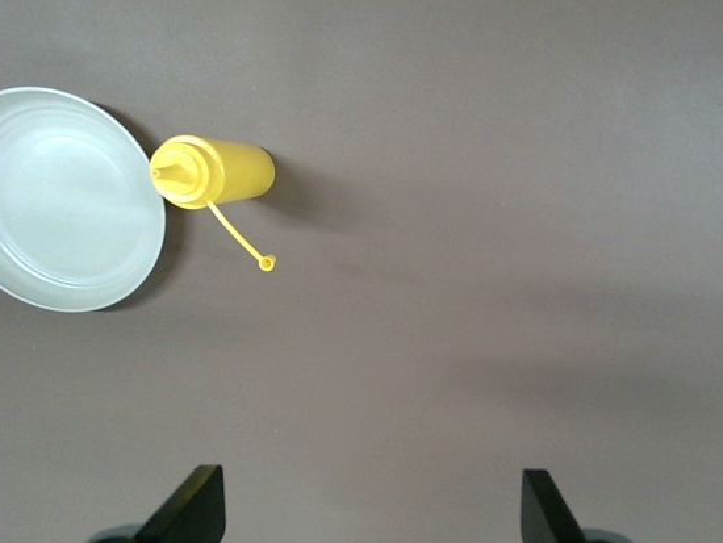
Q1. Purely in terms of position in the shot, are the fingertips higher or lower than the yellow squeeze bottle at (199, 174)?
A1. lower

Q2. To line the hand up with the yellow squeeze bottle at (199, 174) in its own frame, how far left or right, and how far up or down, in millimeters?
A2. left by 122; up by 118

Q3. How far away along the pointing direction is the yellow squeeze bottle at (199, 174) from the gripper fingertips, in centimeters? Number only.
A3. 17.4

